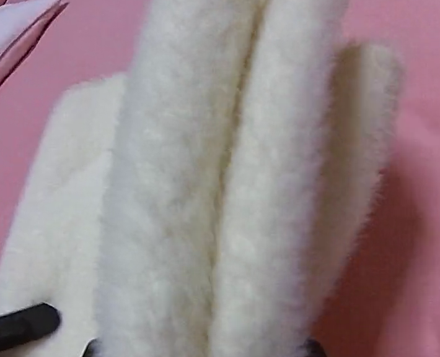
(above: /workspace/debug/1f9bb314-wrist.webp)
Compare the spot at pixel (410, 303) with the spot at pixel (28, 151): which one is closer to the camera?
the spot at pixel (410, 303)
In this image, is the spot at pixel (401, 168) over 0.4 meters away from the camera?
nope
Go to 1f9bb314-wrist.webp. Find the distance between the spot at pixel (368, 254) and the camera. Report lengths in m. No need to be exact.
0.20 meters
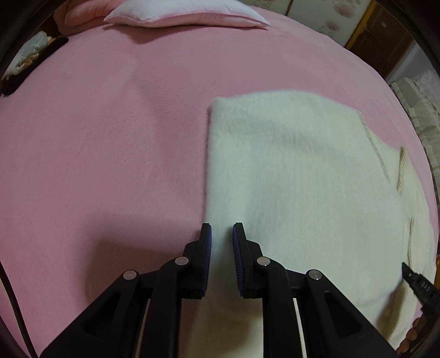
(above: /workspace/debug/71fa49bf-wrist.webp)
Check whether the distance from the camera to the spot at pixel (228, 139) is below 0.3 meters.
yep
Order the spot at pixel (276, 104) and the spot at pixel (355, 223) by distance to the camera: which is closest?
the spot at pixel (355, 223)
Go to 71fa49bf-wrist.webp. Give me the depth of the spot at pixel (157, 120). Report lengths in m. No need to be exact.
0.16 meters
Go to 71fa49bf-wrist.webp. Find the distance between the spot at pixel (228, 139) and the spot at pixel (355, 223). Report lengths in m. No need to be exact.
0.16 meters
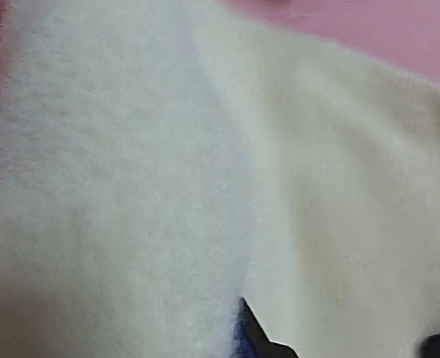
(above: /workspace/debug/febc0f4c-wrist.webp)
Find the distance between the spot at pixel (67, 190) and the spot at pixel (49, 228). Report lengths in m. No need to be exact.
0.01 meters
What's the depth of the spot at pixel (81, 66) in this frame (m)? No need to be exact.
0.11 meters
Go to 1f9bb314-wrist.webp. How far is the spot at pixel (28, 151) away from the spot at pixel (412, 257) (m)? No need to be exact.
0.48 meters
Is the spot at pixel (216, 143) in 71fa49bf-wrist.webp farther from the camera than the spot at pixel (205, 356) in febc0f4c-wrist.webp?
yep
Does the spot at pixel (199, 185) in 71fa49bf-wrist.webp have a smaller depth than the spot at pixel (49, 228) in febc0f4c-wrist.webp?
nope
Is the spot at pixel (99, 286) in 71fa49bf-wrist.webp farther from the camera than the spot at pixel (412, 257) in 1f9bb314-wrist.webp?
nope
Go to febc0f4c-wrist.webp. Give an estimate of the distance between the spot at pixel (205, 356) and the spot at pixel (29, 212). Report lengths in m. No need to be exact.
0.06 meters
